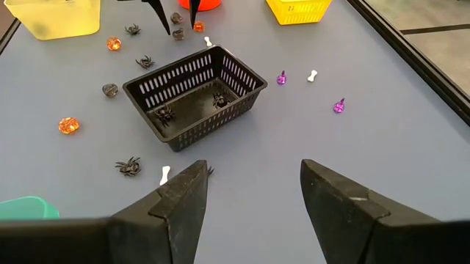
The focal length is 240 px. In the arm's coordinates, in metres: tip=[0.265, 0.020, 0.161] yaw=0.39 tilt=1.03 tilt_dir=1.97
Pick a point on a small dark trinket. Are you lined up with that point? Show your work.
Small dark trinket: pixel (145, 62)
Where the gripper would land if lowered straight down: (244, 252)
Gap right in the image ≈ -0.160 m
Gap up in the image ≈ 0.289 m
Image right, in the arm's axes = (cos(yaw), sin(yaw)) = (cos(0.39), sin(0.39)) = (0.925, 0.380)
Image up, in the arm's axes = (-sin(yaw), cos(yaw)) = (-0.380, 0.925)
Move = gap right · image right + gap up · image up = -0.160 · (0.925, 0.380) + 0.289 · (-0.380, 0.925) = (-0.258, 0.207) m
Goal = tip + move = (0.265, 0.020) + (-0.258, 0.207) = (0.007, 0.227) m
Distance to move = √((-0.258)² + 0.207²) = 0.331 m
Lined up (within 0.02 m)? 0.331 ≥ 0.02, so no
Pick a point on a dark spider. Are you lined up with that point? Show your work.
Dark spider: pixel (129, 169)
Where the gripper would land if lowered straight down: (244, 252)
Gap right in the image ≈ -0.137 m
Gap up in the image ≈ 0.089 m
Image right, in the arm's axes = (cos(yaw), sin(yaw)) = (cos(0.39), sin(0.39)) = (0.925, 0.380)
Image up, in the arm's axes = (-sin(yaw), cos(yaw)) = (-0.380, 0.925)
Move = gap right · image right + gap up · image up = -0.137 · (0.925, 0.380) + 0.089 · (-0.380, 0.925) = (-0.161, 0.030) m
Goal = tip + move = (0.265, 0.020) + (-0.161, 0.030) = (0.104, 0.050) m
Distance to move = √((-0.161)² + 0.030²) = 0.164 m
Lined up (within 0.02 m)? 0.164 ≥ 0.02, so no
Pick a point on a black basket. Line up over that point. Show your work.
Black basket: pixel (181, 86)
Where the gripper would land if lowered straight down: (244, 252)
Gap right in the image ≈ -0.087 m
Gap up in the image ≈ 0.216 m
Image right, in the arm's axes = (cos(yaw), sin(yaw)) = (cos(0.39), sin(0.39)) = (0.925, 0.380)
Image up, in the arm's axes = (-sin(yaw), cos(yaw)) = (-0.380, 0.925)
Move = gap right · image right + gap up · image up = -0.087 · (0.925, 0.380) + 0.216 · (-0.380, 0.925) = (-0.163, 0.167) m
Goal = tip + move = (0.265, 0.020) + (-0.163, 0.167) = (0.102, 0.187) m
Distance to move = √((-0.163)² + 0.167²) = 0.233 m
Already lined up (within 0.02 m)? 0.233 ≥ 0.02, so no
